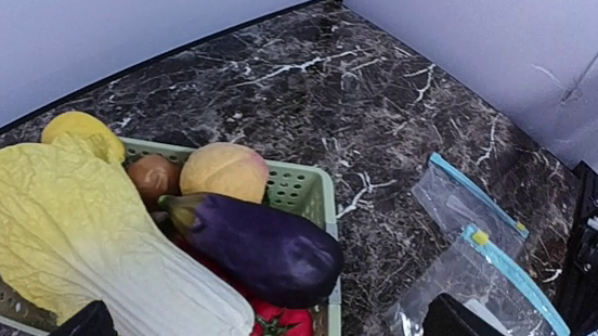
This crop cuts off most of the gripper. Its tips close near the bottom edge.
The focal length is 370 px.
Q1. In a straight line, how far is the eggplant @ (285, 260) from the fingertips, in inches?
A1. 6.4

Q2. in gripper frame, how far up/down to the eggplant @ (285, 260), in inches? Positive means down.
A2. 3.9

